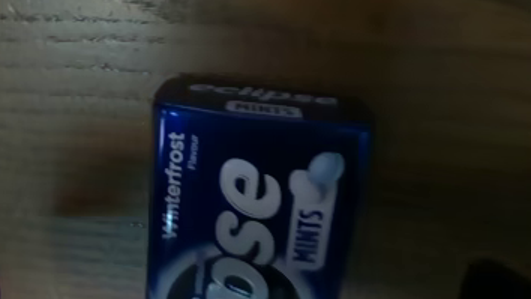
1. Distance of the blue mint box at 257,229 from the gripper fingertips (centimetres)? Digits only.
1.4
